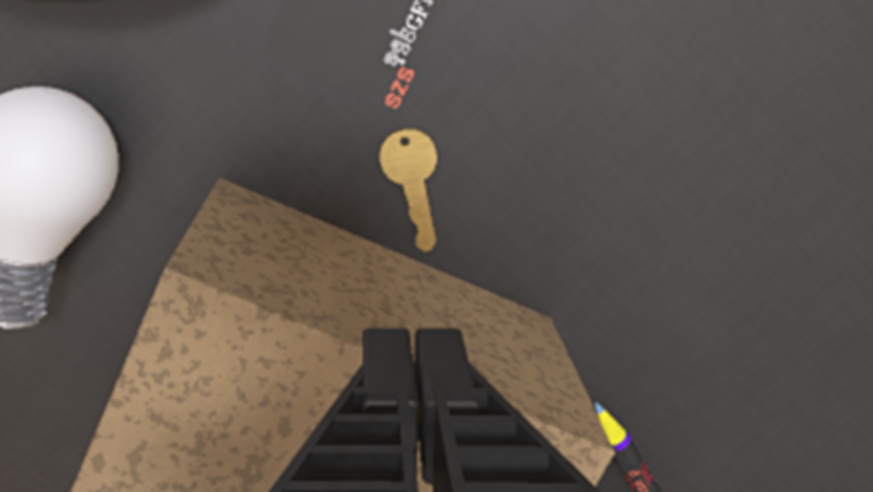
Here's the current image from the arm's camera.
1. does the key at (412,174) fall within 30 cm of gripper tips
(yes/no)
Yes
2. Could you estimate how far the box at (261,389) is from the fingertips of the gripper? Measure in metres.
0.093 m
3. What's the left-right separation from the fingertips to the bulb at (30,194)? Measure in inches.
Left by 4.5 in
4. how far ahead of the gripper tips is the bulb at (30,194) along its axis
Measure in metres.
0.110 m
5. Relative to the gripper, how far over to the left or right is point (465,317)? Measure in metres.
Right by 0.026 m
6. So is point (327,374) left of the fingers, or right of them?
Left
